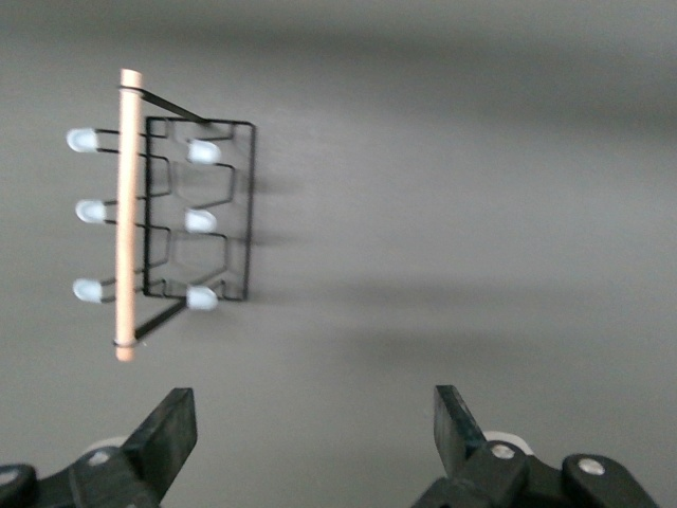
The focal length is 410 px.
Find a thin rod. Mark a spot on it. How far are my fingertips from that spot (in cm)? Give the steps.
Where the fingertips would meet: at (316, 413), depth ≈ 16.4 cm
Thin rod: at (128, 212), depth ≈ 35.3 cm
Forward = object depth − fingertip depth = 35.3 − 16.4 = 18.9 cm
Right of the fingertips ≈ -17.4 cm
Down from the fingertips ≈ -10.2 cm
Straight-line distance = √(forward² + right² + down²) = √(18.9² + (-17.4)² + (-10.2)²) = 27.6 cm
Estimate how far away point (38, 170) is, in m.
0.518
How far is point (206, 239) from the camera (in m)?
0.530
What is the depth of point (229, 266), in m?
0.534
